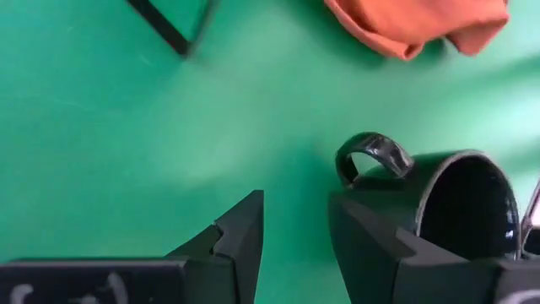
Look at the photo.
Q: Relative to the gripper, how far over to the left or right is the handle at (375, 154)? (Unit: millimetres) Count right as positive.
A: +54
Q: How far into the scene is the handle at (375, 154), counting from the camera? (Unit: millimetres)
A: 170
